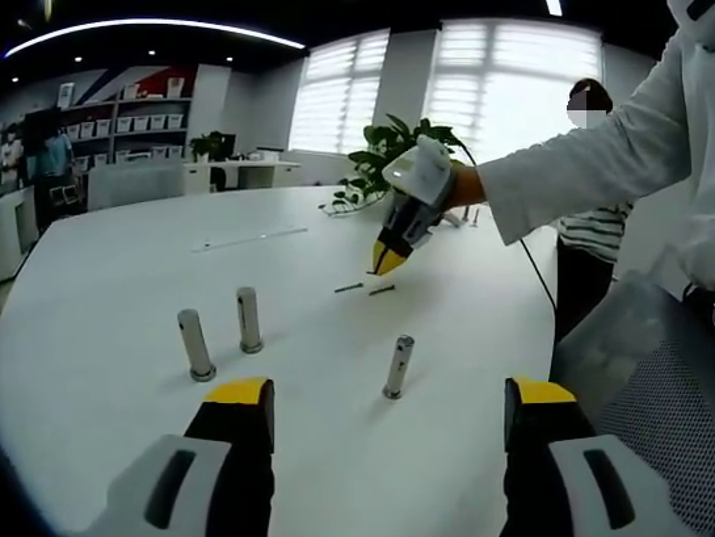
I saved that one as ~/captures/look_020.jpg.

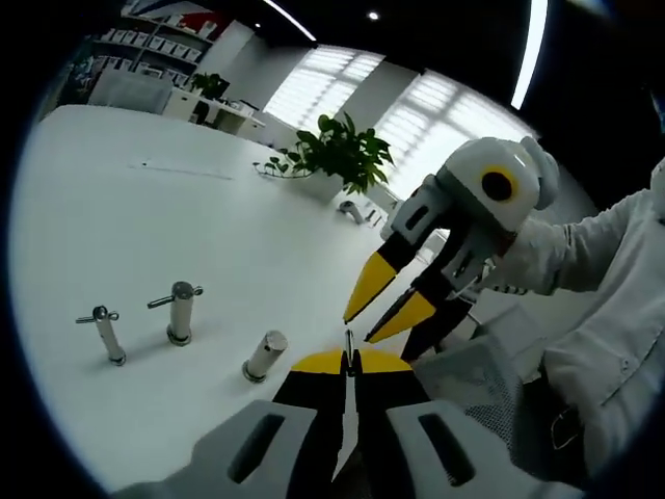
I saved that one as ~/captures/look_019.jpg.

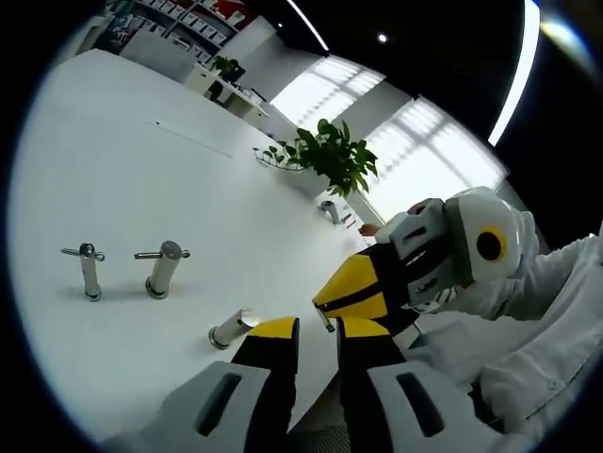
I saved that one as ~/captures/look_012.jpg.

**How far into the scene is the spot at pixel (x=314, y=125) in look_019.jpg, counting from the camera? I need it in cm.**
approximately 296.6cm

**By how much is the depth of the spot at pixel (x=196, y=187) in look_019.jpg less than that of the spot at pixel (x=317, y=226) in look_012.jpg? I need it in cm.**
33.1cm

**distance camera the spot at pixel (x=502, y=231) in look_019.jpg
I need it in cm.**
approximately 13.5cm

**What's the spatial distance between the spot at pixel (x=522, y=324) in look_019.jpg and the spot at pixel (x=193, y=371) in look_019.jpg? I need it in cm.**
approximately 173.7cm

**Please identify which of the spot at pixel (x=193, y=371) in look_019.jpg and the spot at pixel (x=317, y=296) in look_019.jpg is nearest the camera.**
the spot at pixel (x=193, y=371) in look_019.jpg

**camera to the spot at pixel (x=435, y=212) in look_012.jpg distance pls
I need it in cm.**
approximately 14.2cm

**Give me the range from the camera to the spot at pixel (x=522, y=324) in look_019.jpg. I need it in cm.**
approximately 112.8cm

